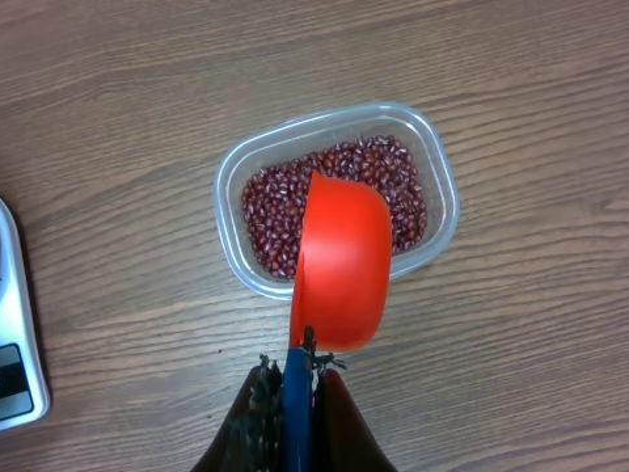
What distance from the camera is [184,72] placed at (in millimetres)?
380

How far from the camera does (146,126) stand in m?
0.37

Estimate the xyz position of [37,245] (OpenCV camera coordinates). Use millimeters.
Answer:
(-238, 8, 360)

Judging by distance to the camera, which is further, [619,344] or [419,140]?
[619,344]

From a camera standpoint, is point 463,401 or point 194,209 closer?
point 463,401

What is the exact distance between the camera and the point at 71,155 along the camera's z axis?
1.219 ft

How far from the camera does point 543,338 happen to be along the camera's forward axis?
1.100 feet

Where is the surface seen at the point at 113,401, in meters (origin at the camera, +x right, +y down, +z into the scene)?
(-0.162, 0.134, 0.340)

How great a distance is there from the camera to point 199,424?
33.5 centimetres

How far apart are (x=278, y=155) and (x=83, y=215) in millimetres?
186

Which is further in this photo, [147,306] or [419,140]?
[147,306]

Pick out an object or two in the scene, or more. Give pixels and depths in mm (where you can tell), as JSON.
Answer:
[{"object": "clear tub", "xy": [440, 197]}, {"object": "beans", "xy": [273, 215], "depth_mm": 314}, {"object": "orange-red scoop", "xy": [342, 262]}]

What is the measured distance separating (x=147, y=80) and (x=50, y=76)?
9.2 centimetres

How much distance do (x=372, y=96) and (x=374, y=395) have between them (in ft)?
0.81

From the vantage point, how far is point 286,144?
0.30 metres

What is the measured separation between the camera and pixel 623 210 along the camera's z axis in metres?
0.35

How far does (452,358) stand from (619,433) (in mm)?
134

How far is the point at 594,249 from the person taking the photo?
34.4 centimetres
